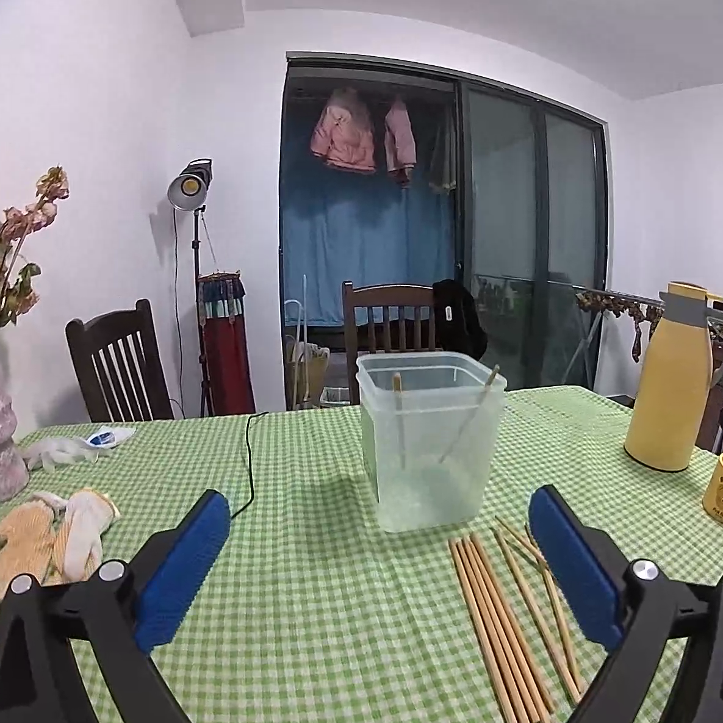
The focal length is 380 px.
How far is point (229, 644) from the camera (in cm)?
25.0
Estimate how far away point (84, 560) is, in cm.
27.6
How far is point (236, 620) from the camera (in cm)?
27.8
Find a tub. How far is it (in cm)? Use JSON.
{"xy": [431, 442], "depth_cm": 38.0}
